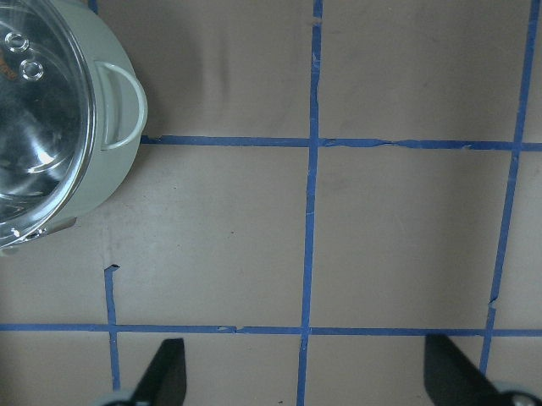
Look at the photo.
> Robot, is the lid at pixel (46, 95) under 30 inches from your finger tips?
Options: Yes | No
Yes
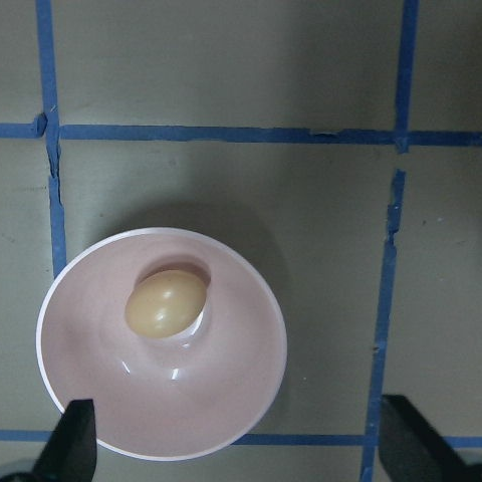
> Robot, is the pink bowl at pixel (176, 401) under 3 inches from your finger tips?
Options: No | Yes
No
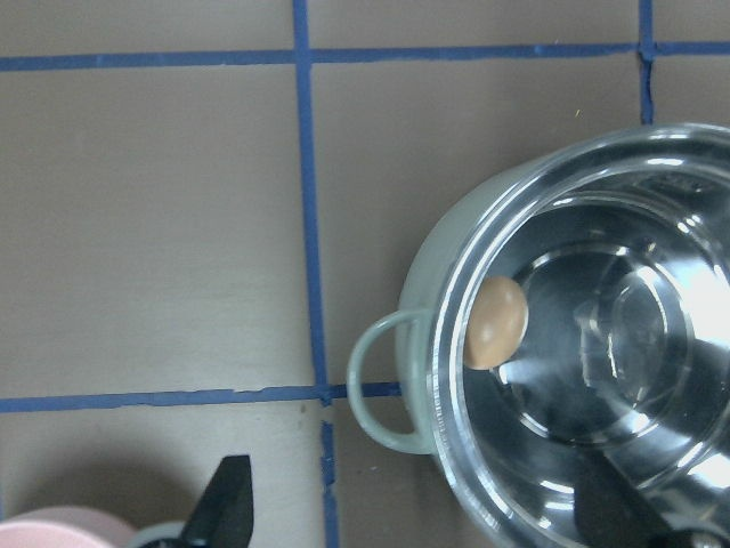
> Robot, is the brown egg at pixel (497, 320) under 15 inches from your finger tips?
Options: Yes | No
Yes
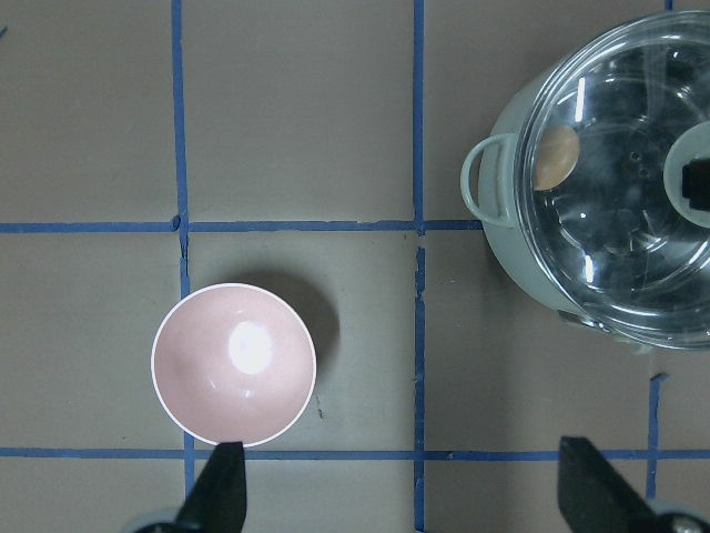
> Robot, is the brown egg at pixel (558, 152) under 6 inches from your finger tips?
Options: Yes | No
No
